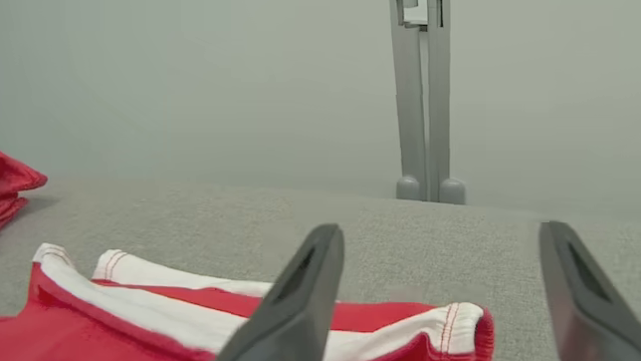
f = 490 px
Prompt: What's the distance from my viewpoint to the spot at pixel 611,80, in cm? Number only.
Response: 57.3

Prompt: Pick the nearer of the spot at pixel 130,251 and the spot at pixel 504,18.
Response: spot at pixel 130,251

Prompt: Could you estimate how far the spot at pixel 377,142 is from the camera, in cm? Number only.
Response: 75.5

Prompt: distance from camera to the spot at pixel 69,72, in cm? Number only.
Response: 92.3

